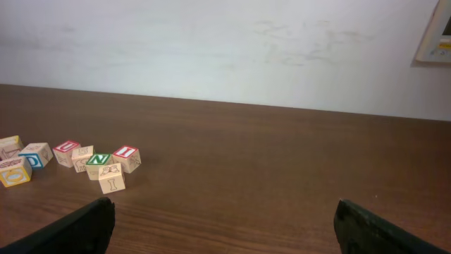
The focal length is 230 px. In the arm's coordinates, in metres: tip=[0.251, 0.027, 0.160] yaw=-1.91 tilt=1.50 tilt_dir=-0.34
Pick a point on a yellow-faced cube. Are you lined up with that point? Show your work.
Yellow-faced cube: at (16, 170)
Going straight down, the gripper lands: below the picture
Gap right in the picture ≈ -0.305 m
Gap up in the picture ≈ 0.194 m
Picture right, in the arm's axes = (cos(yaw), sin(yaw)) = (cos(-1.91), sin(-1.91)) = (-0.333, -0.943)
Picture up, in the arm's axes = (-sin(yaw), cos(yaw)) = (0.943, -0.333)
Move = gap right × picture right + gap up × picture up = -0.305 × (-0.333, -0.943) + 0.194 × (0.943, -0.333) = (0.285, 0.223) m
Target = tip + move = (0.251, 0.027) + (0.285, 0.223) = (0.536, 0.250) m
Length of the move = √(0.285² + 0.223²) = 0.362 m
Lined up (within 0.02 m)? 0.362 ≥ 0.02, so no
